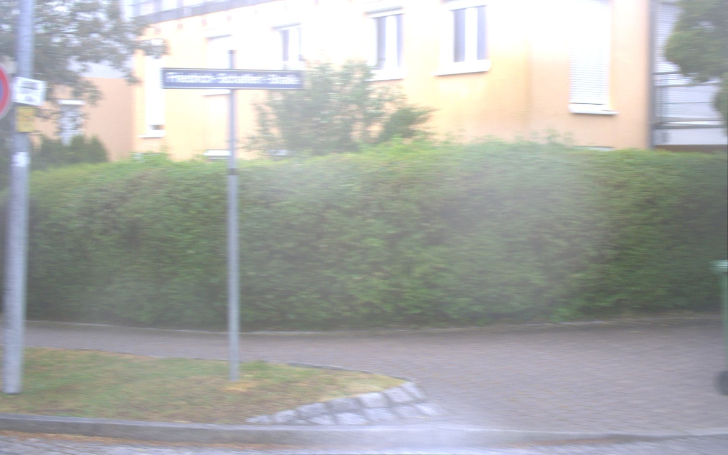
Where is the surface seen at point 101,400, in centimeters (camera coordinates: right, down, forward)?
(-193, 130, 962)

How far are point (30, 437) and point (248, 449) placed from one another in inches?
71.3

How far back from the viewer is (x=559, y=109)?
21.4 meters

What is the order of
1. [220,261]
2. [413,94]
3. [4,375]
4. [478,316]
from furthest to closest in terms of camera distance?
[413,94], [220,261], [478,316], [4,375]

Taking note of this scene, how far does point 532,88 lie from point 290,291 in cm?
684

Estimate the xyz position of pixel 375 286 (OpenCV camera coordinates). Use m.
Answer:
(0.17, 0.75, 15.50)

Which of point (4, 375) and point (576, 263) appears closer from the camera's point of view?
point (4, 375)

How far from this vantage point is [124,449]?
8493mm

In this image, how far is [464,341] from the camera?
14.3 metres

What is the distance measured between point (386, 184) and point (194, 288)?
11.3 feet

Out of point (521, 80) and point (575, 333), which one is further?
point (521, 80)

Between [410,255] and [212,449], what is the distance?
7.45m

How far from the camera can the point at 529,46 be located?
21269 mm

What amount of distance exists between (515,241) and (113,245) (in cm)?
660

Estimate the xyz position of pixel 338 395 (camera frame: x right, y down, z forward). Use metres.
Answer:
(-0.16, 1.19, 9.01)

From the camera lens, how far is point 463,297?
15479 millimetres

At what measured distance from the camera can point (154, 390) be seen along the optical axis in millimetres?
9733

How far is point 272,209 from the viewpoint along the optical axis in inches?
646

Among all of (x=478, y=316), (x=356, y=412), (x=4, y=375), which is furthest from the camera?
(x=478, y=316)

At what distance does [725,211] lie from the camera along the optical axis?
14851 mm

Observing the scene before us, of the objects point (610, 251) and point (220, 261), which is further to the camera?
point (220, 261)

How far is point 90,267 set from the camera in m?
19.5

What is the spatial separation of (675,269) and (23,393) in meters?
7.76
